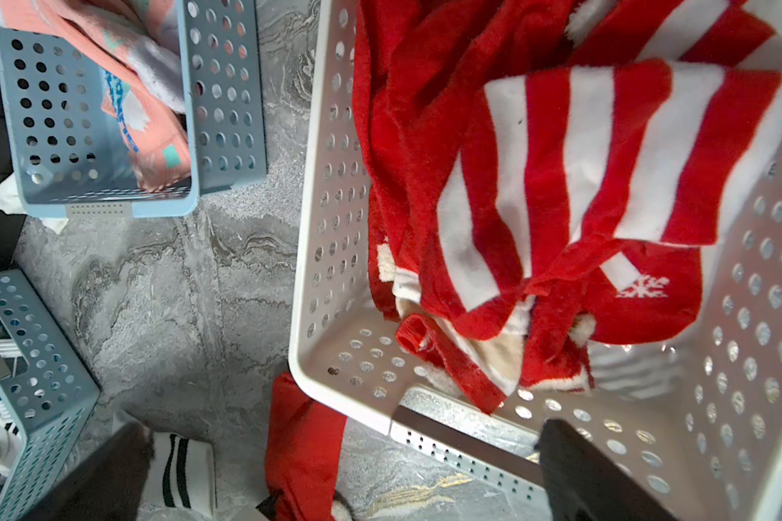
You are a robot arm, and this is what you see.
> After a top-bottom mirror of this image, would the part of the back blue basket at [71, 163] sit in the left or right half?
left
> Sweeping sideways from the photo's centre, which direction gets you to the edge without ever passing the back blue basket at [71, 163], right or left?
right
